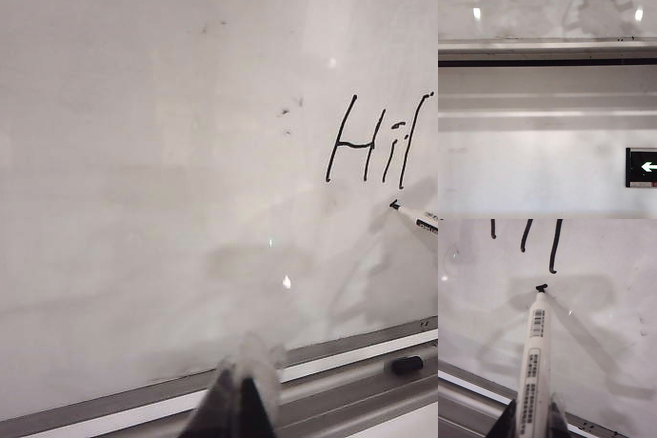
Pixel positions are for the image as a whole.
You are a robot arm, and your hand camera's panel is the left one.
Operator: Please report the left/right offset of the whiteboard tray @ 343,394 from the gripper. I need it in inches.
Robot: From here, 3.0 in right.
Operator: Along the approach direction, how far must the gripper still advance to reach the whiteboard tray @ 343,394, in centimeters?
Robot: Estimated 22.7 cm.
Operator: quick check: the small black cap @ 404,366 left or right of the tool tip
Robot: Right, that's it.
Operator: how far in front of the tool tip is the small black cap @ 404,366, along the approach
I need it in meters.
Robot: Close to 0.272 m.
